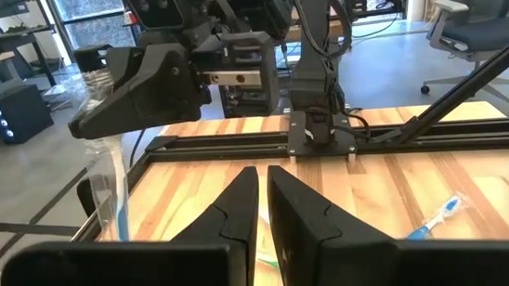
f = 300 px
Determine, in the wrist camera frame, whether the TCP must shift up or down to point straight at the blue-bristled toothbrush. Down.
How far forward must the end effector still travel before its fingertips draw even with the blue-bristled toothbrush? Around 9.6 in.
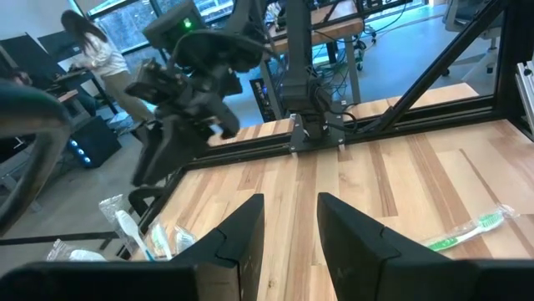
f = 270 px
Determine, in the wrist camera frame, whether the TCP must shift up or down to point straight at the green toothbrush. Down.
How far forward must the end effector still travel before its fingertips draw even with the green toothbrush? Around 8.2 in.
